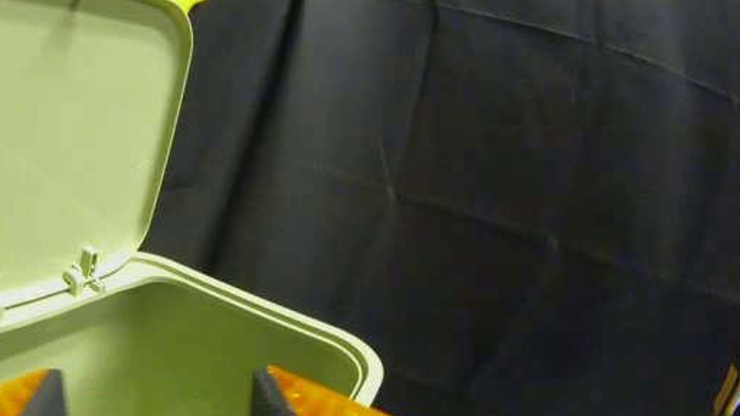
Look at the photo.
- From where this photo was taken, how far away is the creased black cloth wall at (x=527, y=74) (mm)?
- 827 mm.
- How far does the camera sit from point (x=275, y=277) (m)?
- 0.941 m.
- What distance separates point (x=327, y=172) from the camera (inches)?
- 35.0 in.
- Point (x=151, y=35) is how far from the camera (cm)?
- 23.3 cm.
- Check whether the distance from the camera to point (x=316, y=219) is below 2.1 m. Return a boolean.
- True
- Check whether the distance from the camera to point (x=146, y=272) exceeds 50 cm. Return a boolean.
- False
